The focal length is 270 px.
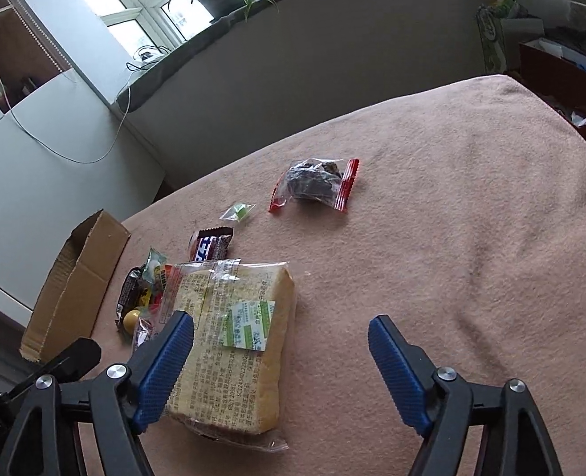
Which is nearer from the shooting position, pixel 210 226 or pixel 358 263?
pixel 358 263

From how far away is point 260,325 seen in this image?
14.8 centimetres

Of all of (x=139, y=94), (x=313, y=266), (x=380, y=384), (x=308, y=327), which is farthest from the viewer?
(x=139, y=94)

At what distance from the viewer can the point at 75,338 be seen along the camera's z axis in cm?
25.1

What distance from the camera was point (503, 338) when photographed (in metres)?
0.108

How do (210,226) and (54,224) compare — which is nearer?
(210,226)

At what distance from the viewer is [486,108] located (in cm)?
21.0

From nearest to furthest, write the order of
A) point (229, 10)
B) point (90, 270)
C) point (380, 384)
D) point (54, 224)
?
point (380, 384)
point (90, 270)
point (54, 224)
point (229, 10)

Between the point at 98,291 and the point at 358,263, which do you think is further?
the point at 98,291

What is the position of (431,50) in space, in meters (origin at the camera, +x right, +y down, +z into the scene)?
(0.388, -0.516, 0.553)

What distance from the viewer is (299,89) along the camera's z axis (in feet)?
2.170

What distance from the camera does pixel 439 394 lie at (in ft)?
0.208

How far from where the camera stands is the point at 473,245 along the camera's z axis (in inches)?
5.89

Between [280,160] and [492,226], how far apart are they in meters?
0.231

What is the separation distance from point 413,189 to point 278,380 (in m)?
0.170

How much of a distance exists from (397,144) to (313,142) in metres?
0.100

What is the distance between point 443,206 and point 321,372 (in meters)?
0.140

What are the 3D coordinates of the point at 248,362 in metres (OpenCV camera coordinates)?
(-0.024, 0.067, 0.136)

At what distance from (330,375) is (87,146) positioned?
0.780 metres

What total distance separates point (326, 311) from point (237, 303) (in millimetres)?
57

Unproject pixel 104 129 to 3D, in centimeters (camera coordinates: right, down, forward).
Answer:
(-55.0, -32.6, 62.2)

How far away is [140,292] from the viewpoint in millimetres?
262

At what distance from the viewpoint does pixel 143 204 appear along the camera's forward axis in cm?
72.8
